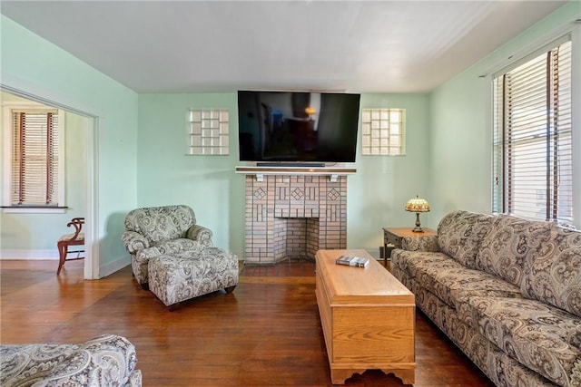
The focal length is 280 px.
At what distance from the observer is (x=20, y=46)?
247cm

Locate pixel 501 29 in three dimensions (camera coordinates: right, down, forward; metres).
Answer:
(1.87, -1.46, 2.51)

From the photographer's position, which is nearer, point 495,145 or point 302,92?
point 495,145

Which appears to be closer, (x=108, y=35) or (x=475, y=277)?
(x=475, y=277)

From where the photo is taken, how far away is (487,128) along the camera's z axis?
3.05 metres

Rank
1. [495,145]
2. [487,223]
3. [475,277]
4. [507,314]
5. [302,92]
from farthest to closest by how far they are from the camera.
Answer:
1. [302,92]
2. [495,145]
3. [487,223]
4. [475,277]
5. [507,314]

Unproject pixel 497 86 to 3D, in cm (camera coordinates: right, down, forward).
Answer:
(217, -112, 296)

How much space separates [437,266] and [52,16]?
382 centimetres

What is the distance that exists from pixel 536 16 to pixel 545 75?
1.58 ft

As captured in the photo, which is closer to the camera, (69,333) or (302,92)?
(69,333)

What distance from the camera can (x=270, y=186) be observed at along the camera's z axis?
13.8 feet

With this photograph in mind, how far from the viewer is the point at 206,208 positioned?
4379 millimetres

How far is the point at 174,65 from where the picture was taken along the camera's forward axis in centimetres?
327

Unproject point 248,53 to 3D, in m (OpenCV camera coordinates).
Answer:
(-0.44, -1.46, 2.95)

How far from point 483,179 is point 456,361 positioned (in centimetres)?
208

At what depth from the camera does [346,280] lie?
189 cm

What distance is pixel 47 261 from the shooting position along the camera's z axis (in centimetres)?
417

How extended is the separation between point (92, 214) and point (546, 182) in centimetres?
475

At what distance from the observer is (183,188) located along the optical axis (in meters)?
4.38

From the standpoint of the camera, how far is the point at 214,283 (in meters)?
2.84

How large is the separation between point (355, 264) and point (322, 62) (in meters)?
2.25

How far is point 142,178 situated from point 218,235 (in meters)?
1.47

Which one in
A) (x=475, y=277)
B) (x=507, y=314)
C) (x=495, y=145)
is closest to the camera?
(x=507, y=314)
